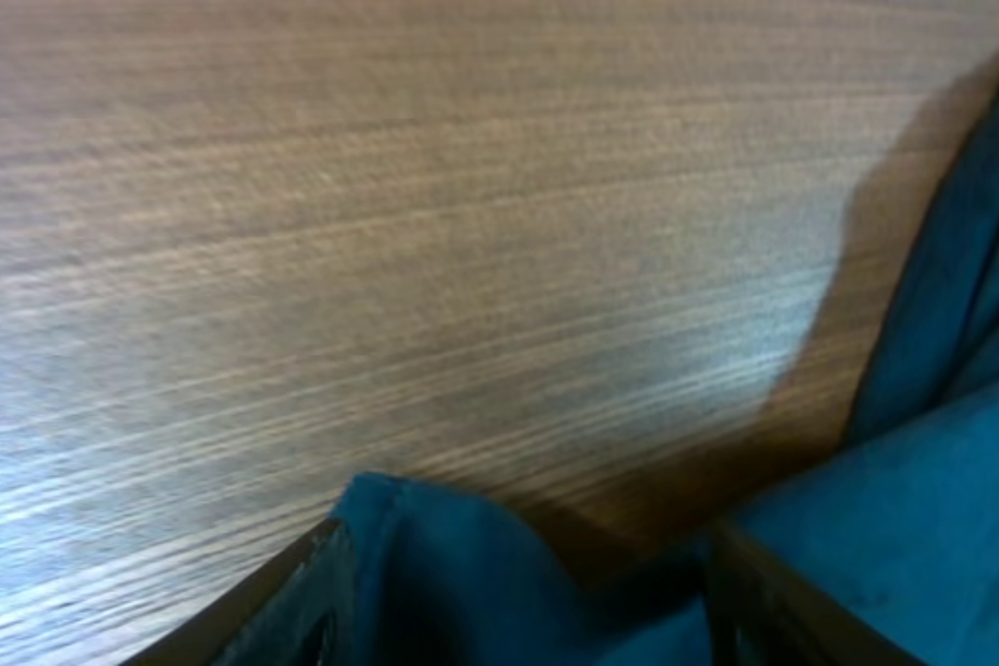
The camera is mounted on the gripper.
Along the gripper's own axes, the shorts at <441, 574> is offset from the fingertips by two centimetres to the left, four centimetres down and three centimetres forward.
